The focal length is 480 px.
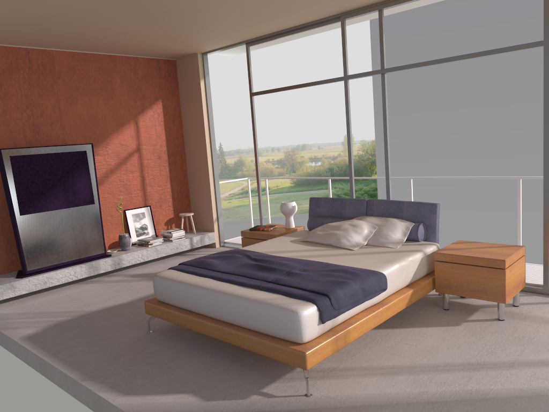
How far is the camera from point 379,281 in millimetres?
3822

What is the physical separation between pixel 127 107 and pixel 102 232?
6.58 feet

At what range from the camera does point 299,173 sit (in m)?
25.2

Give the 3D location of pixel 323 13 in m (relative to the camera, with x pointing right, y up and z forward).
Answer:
(0.59, 2.30, 5.68)

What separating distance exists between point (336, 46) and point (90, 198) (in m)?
20.7

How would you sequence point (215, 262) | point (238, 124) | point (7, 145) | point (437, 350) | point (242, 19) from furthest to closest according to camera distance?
point (238, 124) → point (7, 145) → point (242, 19) → point (215, 262) → point (437, 350)

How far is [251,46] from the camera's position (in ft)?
24.2

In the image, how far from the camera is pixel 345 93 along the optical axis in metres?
5.89

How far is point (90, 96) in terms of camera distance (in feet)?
22.5

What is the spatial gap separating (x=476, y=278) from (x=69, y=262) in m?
4.93

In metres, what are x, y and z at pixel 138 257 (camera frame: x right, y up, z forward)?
(-1.97, -0.74, 6.88)

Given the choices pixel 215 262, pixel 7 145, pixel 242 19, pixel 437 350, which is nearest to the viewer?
pixel 437 350

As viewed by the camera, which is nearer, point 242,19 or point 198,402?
point 198,402

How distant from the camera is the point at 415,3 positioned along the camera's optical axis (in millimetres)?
5566

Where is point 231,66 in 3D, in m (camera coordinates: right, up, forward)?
(-2.18, 7.03, 24.01)

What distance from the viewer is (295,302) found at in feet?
11.0

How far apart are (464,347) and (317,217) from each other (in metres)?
2.44

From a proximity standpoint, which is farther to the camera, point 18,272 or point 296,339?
point 18,272

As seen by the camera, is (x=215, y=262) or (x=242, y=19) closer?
(x=215, y=262)

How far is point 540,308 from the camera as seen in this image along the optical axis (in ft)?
14.3

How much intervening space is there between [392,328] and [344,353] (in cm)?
64

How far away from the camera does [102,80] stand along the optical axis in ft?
22.9

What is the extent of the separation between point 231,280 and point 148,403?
1120 mm
